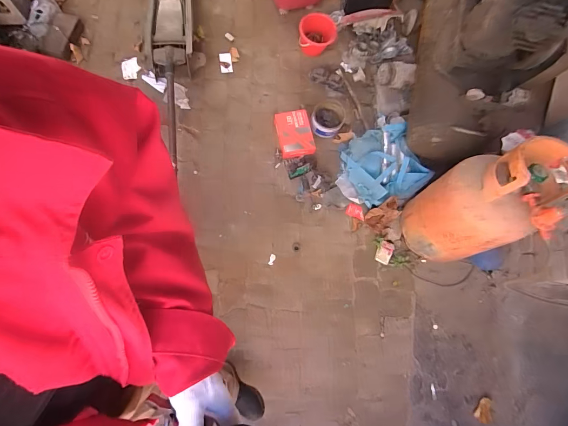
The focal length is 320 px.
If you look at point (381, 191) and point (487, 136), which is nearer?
point (487, 136)

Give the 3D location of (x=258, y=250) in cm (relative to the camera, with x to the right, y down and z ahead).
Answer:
(-11.7, 16.1, 137.2)

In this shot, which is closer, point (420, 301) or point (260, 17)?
point (420, 301)

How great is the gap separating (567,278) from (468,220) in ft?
1.409

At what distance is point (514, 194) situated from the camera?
1.008 m

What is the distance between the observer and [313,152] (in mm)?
1444

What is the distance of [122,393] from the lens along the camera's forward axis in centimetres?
58.2

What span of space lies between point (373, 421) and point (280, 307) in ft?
1.810

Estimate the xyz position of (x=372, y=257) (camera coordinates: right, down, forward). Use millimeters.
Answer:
(376, 190, 1411)

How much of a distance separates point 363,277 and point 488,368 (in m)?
0.572

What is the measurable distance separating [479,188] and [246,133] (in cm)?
93.8

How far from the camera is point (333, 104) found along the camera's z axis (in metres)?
1.521

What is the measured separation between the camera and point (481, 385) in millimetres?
1304

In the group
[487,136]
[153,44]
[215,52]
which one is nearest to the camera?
[487,136]

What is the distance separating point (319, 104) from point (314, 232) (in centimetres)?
61.2

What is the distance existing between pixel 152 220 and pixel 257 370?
1.133 meters

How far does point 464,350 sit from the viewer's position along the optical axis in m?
1.361

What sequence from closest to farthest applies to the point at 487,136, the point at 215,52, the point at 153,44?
the point at 487,136
the point at 153,44
the point at 215,52

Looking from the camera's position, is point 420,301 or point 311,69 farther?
point 311,69

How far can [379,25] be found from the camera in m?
1.530

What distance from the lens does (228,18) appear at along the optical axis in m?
1.534

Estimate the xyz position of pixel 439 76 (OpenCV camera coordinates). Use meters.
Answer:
(0.585, -0.518, 1.267)

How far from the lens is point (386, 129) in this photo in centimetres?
143.1
